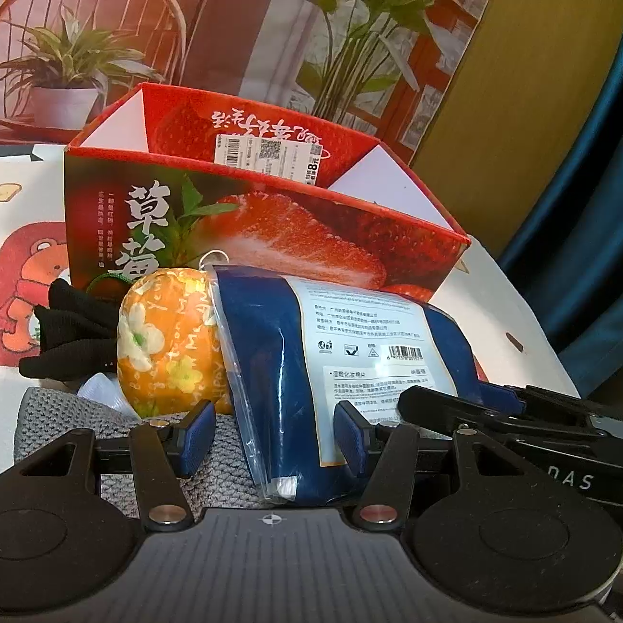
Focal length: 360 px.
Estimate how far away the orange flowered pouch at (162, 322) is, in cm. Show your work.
True size ~ 7.0 cm
Endpoints: (155, 272), (177, 412)
Size in pixels = sqrt((177 - 155)**2 + (412 - 272)**2) = 142 px
Distance = focal length * true size / size in pixels = 360 * 7.0 / 142 = 17.7 cm
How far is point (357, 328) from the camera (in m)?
0.184
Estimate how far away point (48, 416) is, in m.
0.141
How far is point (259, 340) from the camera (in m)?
0.164
